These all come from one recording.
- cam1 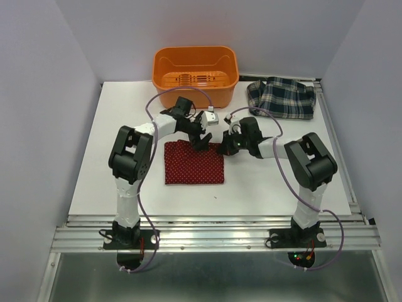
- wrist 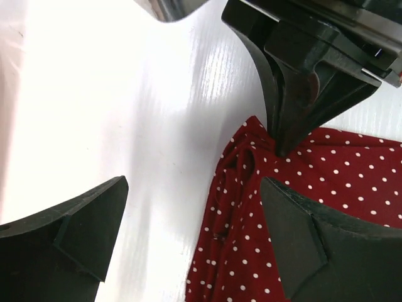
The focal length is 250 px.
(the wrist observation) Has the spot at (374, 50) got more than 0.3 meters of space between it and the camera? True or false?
false
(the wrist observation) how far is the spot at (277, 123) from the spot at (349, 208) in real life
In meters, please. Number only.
0.090
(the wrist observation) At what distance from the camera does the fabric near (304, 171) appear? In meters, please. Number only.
0.188
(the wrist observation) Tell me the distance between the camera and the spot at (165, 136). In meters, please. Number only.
0.210
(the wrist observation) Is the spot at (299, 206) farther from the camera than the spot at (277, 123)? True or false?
false
